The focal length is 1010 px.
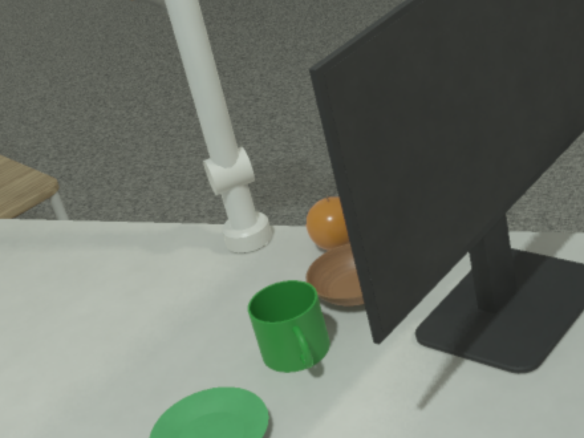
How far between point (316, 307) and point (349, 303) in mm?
86

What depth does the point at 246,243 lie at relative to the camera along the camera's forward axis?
1537 mm

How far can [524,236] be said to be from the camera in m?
1.420

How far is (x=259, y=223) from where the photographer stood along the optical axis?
1.548 meters

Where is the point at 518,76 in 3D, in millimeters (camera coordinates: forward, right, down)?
(1192, 265, -167)

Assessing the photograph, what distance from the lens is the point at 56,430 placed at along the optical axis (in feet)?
4.226

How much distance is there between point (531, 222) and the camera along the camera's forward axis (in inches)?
108.19

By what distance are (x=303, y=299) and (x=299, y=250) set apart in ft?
0.685

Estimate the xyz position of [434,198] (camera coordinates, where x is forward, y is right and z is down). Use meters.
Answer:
(1.099, 0.154, -0.022)

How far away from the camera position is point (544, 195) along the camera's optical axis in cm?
284.6

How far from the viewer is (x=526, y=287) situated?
130.5cm

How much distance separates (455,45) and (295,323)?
1.286ft

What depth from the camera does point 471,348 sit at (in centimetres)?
122.7

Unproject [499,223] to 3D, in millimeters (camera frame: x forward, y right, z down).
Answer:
(1241, 253, 6)

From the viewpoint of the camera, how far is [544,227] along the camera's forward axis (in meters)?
2.712
